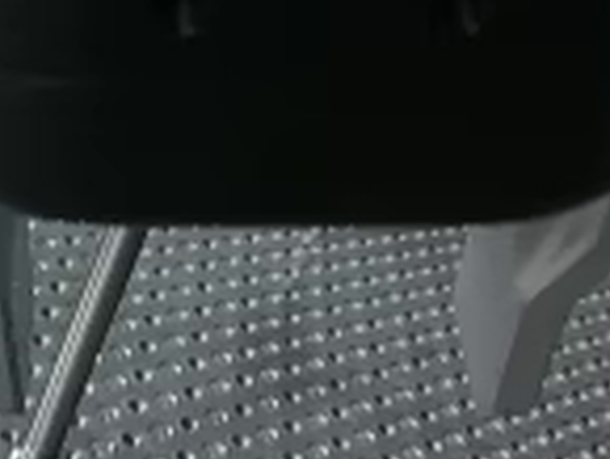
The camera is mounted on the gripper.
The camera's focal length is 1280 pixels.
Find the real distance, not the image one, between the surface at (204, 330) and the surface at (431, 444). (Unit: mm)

The vector from the surface at (204, 330) to the surface at (431, 444) has a length of 101 mm.

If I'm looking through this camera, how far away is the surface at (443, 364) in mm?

From the look of it, the surface at (443, 364) is 567 mm from the camera.

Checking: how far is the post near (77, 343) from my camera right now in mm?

Relative to the camera, the post near (77, 343) sits at a depth of 374 mm.

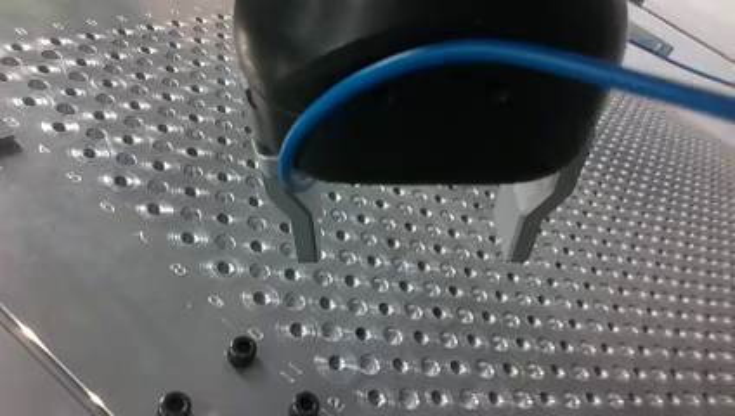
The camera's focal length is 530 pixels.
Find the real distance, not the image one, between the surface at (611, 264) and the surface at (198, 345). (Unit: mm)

The vector from the surface at (611, 264) to the surface at (198, 345) has a length of 267 mm.

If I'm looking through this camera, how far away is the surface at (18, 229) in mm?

From the look of it, the surface at (18, 229) is 190 mm from the camera.

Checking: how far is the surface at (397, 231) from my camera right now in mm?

Relative to the camera, the surface at (397, 231) sits at a depth of 278 mm.

